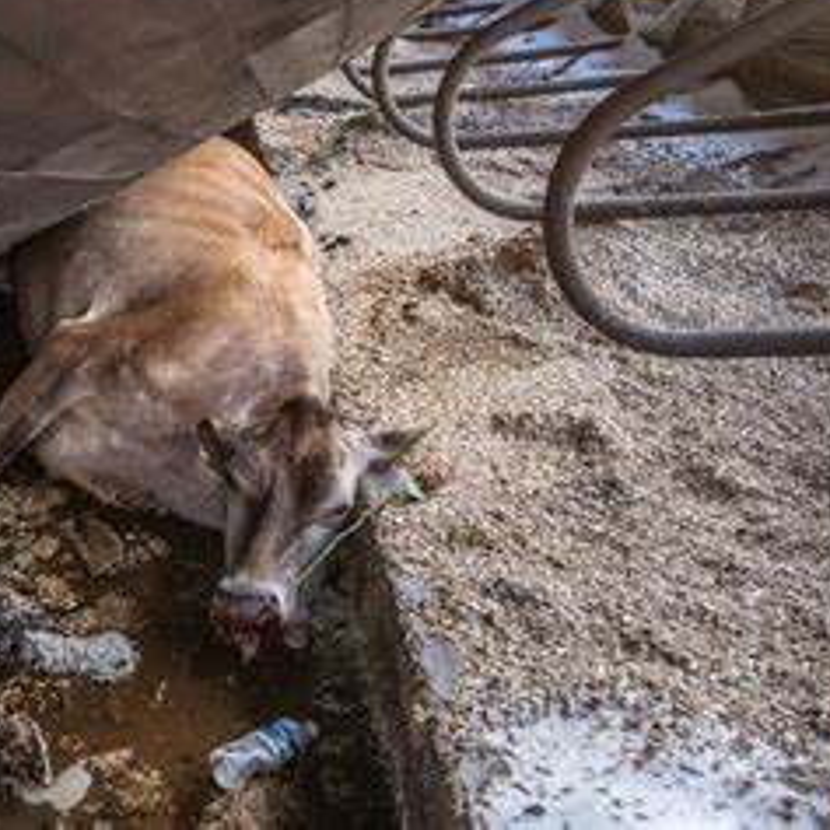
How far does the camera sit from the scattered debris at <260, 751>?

2.65 m or so.

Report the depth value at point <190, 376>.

Point <190, 376> sits about 3.73 m away.

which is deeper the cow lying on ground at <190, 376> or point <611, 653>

Looks like the cow lying on ground at <190, 376>.

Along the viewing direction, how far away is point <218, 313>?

That's 3.84 m.

